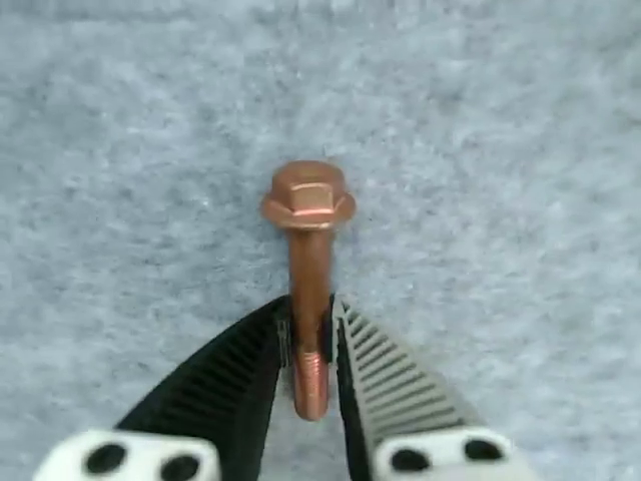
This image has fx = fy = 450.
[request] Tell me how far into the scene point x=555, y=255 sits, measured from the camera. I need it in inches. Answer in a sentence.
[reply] Point x=555, y=255 lies at roughly 5 inches from the camera.
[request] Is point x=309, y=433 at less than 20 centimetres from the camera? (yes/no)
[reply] Yes.
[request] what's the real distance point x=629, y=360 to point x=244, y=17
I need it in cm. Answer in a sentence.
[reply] The 3D distance between point x=629, y=360 and point x=244, y=17 comes to 14 centimetres.
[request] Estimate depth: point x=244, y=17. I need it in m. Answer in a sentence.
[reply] The camera is separated from point x=244, y=17 by 0.09 metres.
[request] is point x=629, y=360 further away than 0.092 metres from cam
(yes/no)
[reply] Yes.
